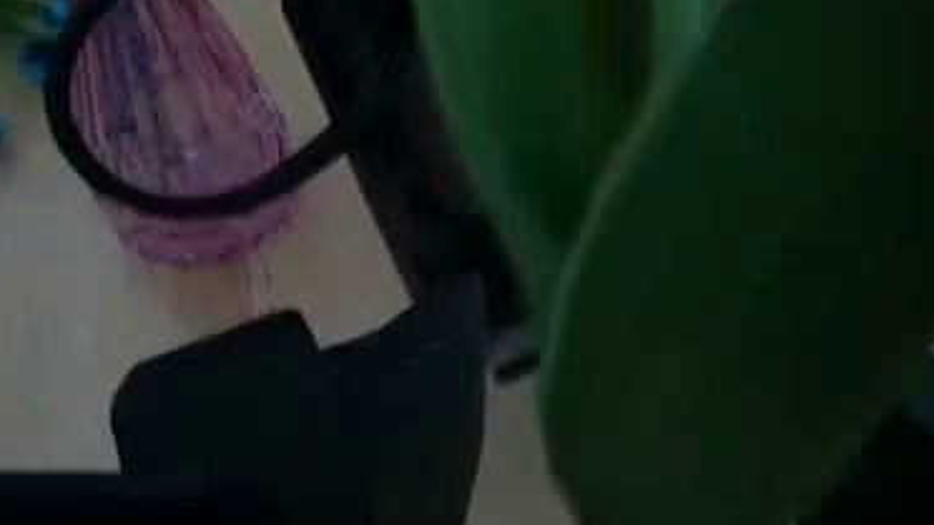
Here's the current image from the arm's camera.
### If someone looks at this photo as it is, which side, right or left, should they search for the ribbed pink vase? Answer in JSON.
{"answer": "left"}

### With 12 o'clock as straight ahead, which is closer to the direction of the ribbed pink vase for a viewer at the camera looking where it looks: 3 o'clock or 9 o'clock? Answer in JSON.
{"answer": "9 o'clock"}

